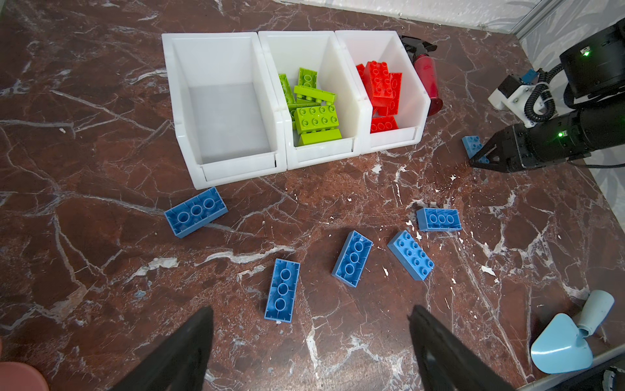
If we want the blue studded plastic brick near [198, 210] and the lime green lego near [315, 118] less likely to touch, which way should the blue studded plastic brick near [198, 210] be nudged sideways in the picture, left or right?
left

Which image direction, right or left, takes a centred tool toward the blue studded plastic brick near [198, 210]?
left

